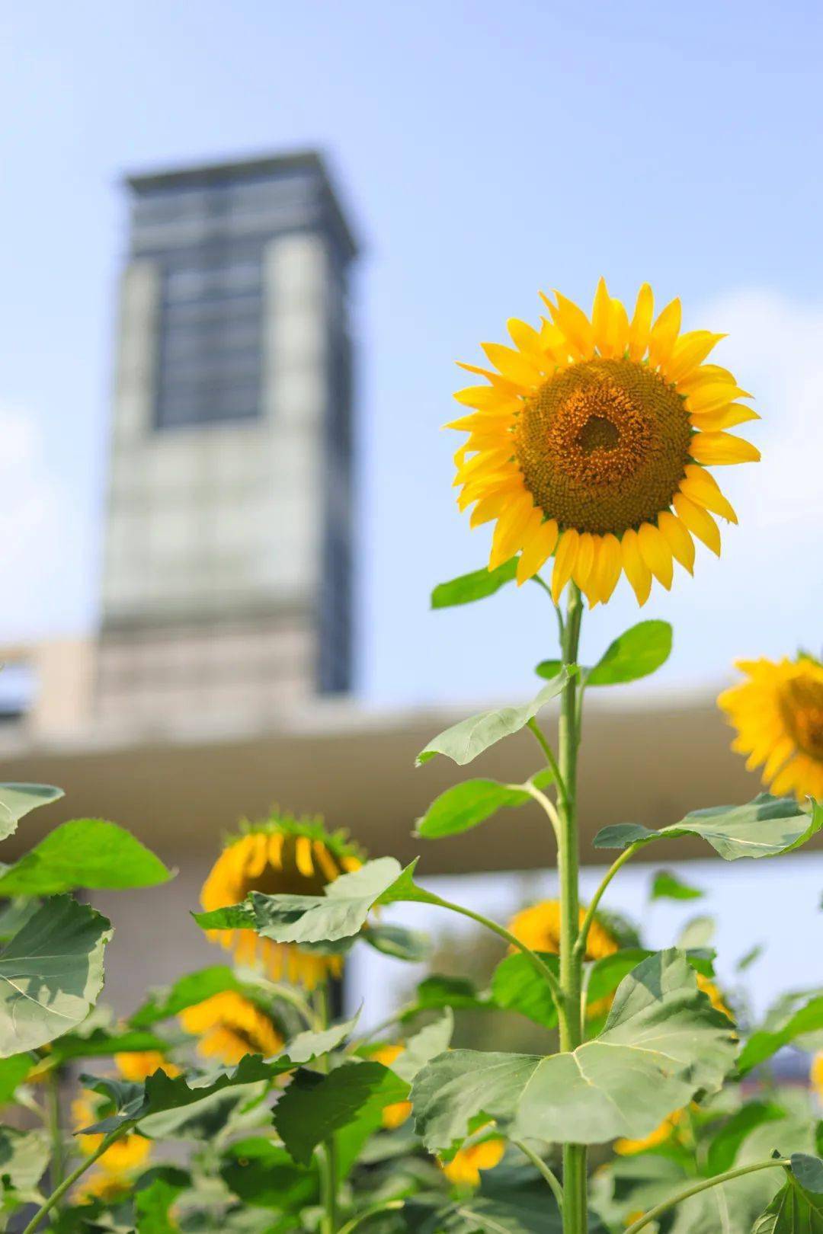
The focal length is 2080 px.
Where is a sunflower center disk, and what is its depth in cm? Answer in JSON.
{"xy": [603, 445], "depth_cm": 136.0}
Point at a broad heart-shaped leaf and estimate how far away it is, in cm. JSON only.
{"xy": [590, 1076], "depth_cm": 114.9}
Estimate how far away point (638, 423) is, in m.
1.367
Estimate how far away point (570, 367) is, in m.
1.379
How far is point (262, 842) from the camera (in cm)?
171.7
